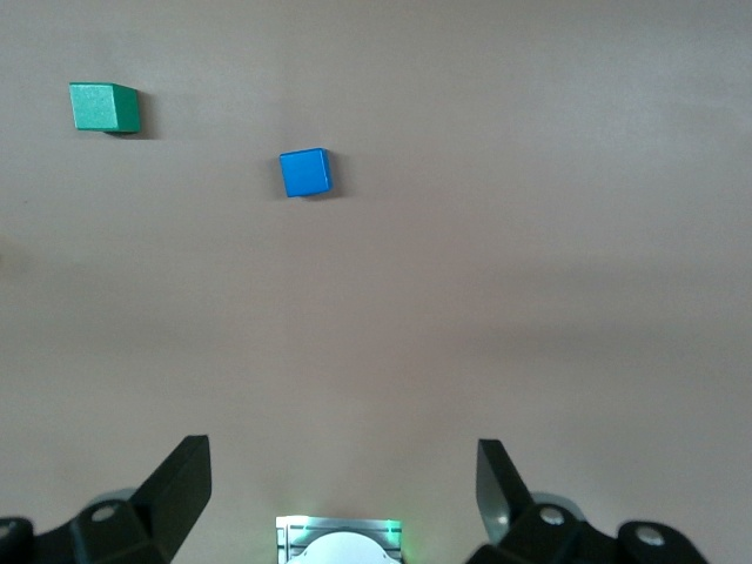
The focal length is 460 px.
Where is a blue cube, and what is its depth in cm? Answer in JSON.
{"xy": [306, 173], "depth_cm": 52.1}
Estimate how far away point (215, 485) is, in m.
0.684
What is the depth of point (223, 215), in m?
0.578
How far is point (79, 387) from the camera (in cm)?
64.0
